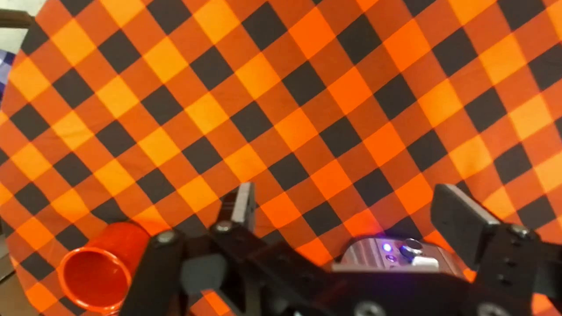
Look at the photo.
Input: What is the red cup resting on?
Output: The red cup is on the checkered tablecloth.
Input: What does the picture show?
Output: My black gripper is above a table covered with an orange and black checkered cloth, with a red cup and a silver device with purple lights on it.
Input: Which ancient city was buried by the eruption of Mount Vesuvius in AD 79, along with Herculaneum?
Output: Pompeii was buried by that eruption.
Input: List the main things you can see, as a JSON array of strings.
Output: ["checkered tablecloth", "red cup", "silver device with purple lights", "black gripper"]
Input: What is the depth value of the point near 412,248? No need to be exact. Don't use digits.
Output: four hundred six millimetres
